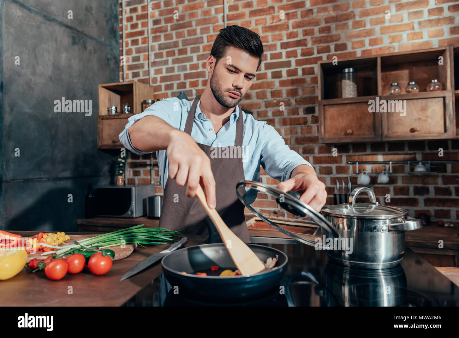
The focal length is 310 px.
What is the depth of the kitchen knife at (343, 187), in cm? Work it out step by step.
Edges: (343, 179), (343, 203)
Real size across the view: about 19.9 cm
Apparent size = 203 - 179 = 24 px
Distance = focal length * real size / apparent size = 310 * 19.9 / 24 = 257.0 cm
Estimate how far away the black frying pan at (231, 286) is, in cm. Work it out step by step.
Edges: (162, 271), (285, 271)
Real size across the view: about 25.5 cm
Apparent size = 285 - 162 = 123 px
Distance = focal length * real size / apparent size = 310 * 25.5 / 123 = 64.3 cm
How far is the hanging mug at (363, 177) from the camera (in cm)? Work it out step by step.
Edges: (363, 171), (363, 185)
Real size across the view: about 12.0 cm
Apparent size = 185 - 171 = 14 px
Distance = focal length * real size / apparent size = 310 * 12.0 / 14 = 265.7 cm
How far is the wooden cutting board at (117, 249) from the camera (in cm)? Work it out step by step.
Edges: (29, 253), (134, 250)
Real size across the view: about 33.5 cm
Apparent size = sqrt((134 - 29)^2 + (253 - 250)^2) = 105 px
Distance = focal length * real size / apparent size = 310 * 33.5 / 105 = 98.9 cm
